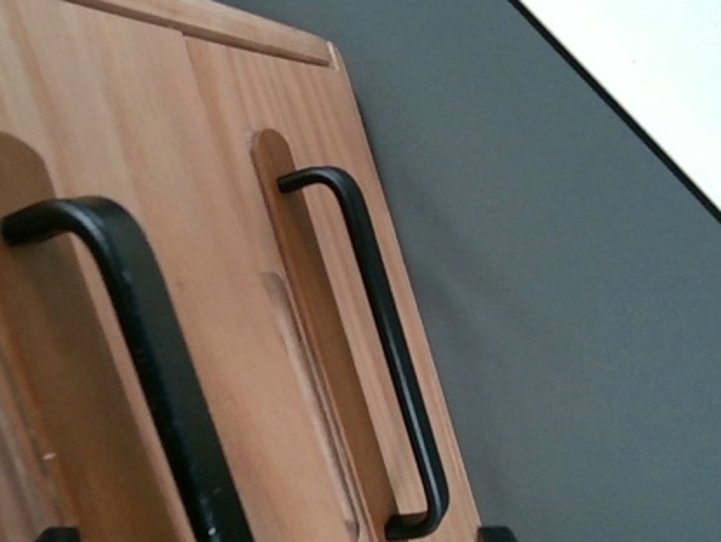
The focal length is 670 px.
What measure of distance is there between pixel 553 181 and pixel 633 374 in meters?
0.11

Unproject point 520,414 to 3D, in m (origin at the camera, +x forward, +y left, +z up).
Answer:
(0.393, -0.093, -0.084)

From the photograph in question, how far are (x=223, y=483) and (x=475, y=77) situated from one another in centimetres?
28.8

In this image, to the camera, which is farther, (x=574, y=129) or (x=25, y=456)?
(x=574, y=129)

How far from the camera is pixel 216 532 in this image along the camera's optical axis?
136mm

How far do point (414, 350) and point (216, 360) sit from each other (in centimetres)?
19.2

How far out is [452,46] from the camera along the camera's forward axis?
1.220 ft

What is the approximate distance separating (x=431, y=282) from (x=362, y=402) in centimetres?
12.4

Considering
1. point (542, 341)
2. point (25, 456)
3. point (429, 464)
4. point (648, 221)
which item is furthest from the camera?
point (542, 341)

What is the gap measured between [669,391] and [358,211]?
0.21 m

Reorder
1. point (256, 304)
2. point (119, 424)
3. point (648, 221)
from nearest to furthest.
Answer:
point (119, 424) < point (256, 304) < point (648, 221)

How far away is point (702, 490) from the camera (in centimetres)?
36.3

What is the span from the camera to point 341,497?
0.26 meters

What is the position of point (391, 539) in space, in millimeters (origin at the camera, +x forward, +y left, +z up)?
(280, -13, -115)

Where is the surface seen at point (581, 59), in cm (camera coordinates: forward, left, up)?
(34.9, -11.0, 10.5)

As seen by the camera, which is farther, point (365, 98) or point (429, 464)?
point (365, 98)

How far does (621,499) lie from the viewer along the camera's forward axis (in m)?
0.38

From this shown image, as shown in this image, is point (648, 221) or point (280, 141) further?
point (648, 221)

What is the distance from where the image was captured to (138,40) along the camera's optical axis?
21.7cm

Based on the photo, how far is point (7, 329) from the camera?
0.460 ft

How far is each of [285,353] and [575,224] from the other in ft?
0.62

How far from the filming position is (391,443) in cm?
31.4

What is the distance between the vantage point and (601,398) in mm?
374
